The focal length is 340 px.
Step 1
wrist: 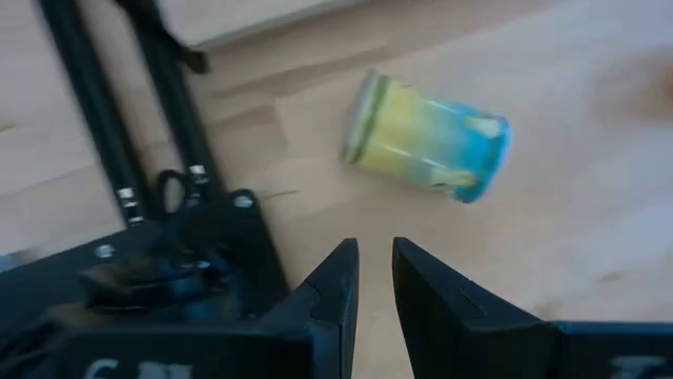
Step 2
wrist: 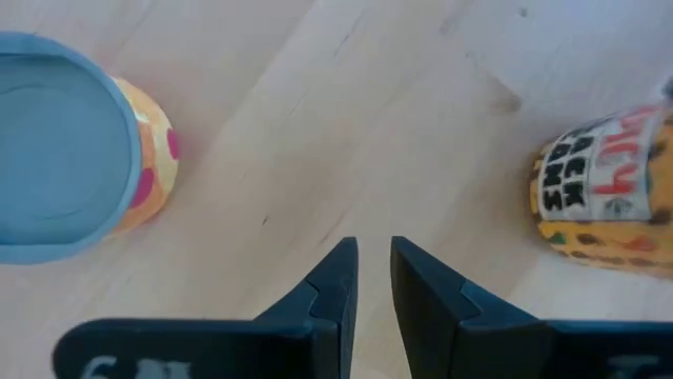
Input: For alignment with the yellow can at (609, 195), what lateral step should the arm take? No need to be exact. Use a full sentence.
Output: The left/right displacement of the yellow can at (609, 195) relative to the tool tip is 7 cm right.
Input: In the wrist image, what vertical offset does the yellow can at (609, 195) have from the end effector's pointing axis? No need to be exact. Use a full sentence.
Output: For the arm to point straight at the yellow can at (609, 195), its up/down shift in the gripper's own frame is 2 cm up.
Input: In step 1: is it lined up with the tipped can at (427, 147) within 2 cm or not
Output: No.
